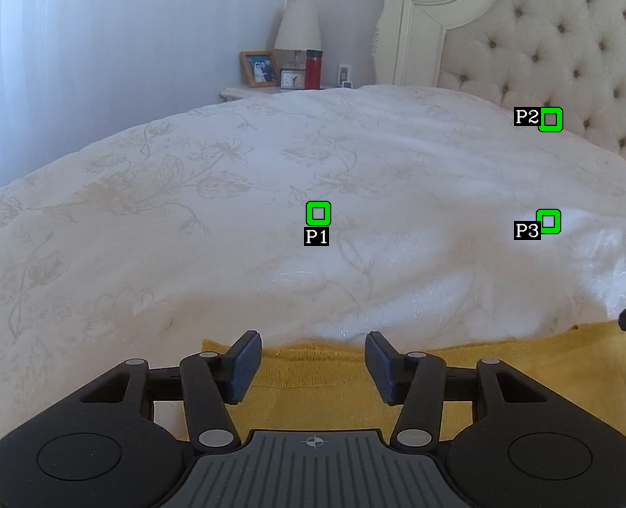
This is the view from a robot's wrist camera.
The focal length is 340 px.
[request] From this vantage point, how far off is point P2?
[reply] Approx. 85.5 cm.
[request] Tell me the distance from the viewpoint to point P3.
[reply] Approx. 36.0 cm.
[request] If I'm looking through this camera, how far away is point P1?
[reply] Approx. 33.4 cm.
